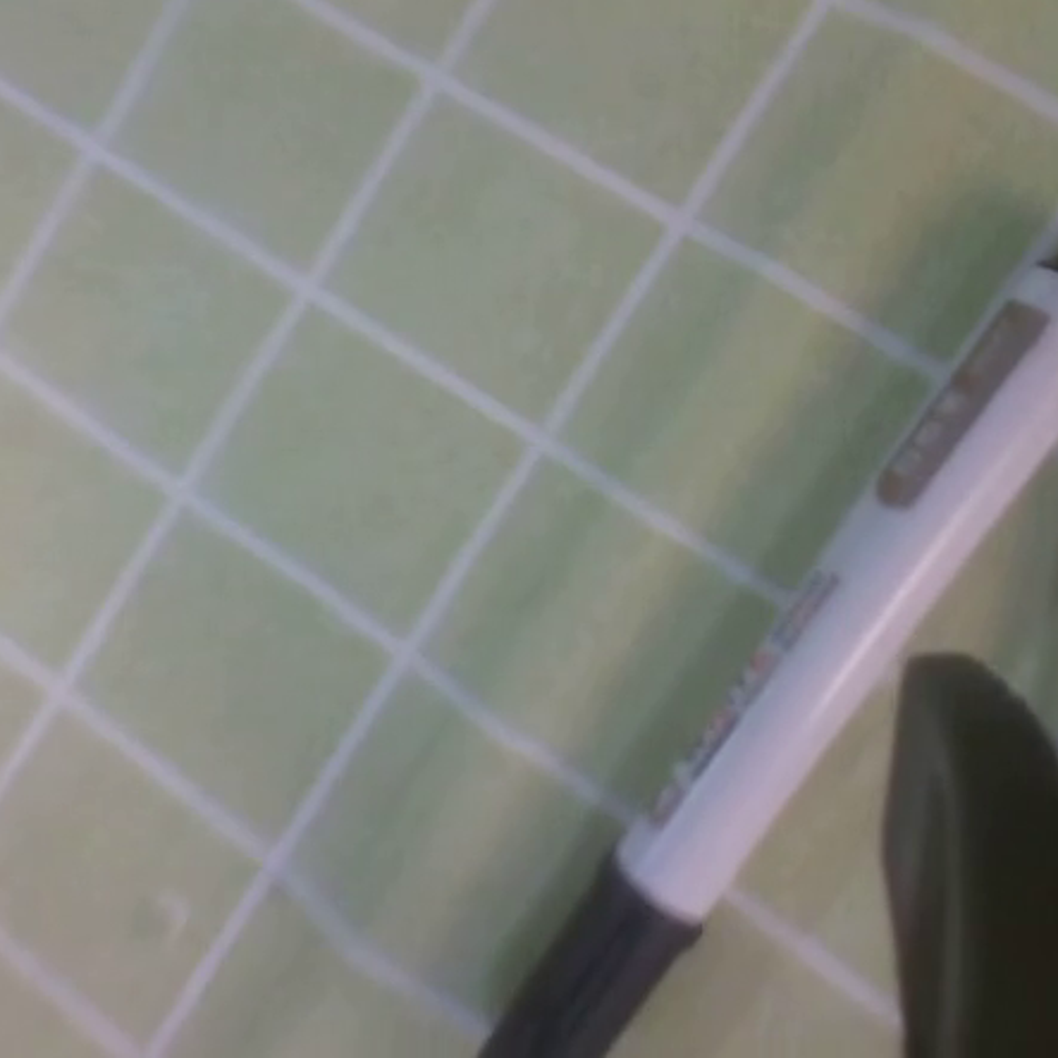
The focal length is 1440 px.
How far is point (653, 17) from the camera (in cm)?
23.2
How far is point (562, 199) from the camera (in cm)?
23.3
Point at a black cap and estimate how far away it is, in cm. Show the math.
Pixel: (593, 956)
Edge pixels: (547, 956), (634, 1014)
Apparent size = √((634 − 547)² + (1014 − 956)²) = 105 px
Actual size ≈ 1.5 cm
Distance = focal length × actual size / apparent size = 1440 × 1.5 / 105 = 20.6 cm
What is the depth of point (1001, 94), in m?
0.217
